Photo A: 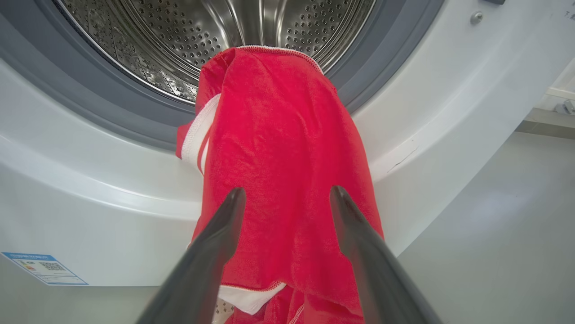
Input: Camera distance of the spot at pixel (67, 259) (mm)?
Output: 298mm
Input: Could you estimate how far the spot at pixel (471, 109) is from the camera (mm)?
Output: 195mm
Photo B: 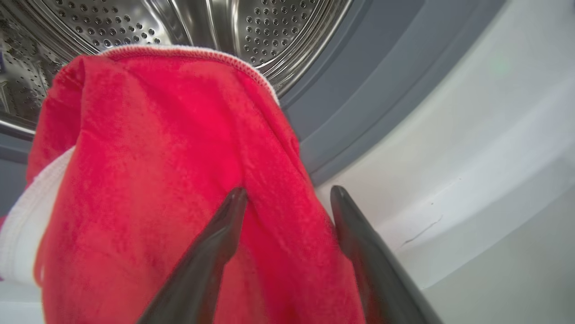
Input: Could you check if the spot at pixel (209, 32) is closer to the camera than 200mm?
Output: nope
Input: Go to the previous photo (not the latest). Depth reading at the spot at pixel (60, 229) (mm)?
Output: 249mm
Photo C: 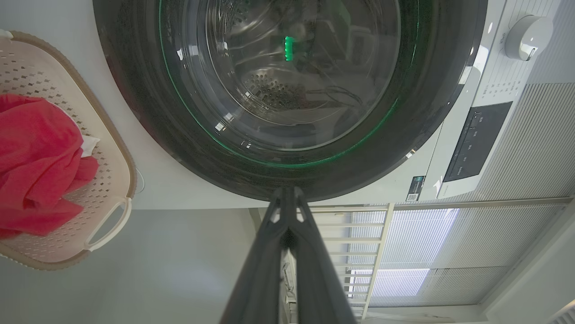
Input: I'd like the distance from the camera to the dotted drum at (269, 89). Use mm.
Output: 387mm
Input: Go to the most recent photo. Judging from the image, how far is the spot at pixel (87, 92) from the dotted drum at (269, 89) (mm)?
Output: 307mm
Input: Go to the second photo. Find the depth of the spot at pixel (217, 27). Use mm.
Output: 336mm
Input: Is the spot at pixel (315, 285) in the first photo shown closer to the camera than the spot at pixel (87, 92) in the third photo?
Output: yep
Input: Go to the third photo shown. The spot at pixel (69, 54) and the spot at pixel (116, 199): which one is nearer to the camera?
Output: the spot at pixel (69, 54)
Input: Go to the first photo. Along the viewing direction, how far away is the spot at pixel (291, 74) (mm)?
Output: 188mm
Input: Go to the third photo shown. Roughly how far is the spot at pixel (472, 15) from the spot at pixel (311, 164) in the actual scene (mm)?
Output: 289mm
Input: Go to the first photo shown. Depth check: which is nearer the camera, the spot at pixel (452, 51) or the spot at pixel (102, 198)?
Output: the spot at pixel (452, 51)
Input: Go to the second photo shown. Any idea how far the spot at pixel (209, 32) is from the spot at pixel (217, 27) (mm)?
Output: 15mm
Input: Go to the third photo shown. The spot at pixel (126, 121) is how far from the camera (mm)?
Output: 395mm
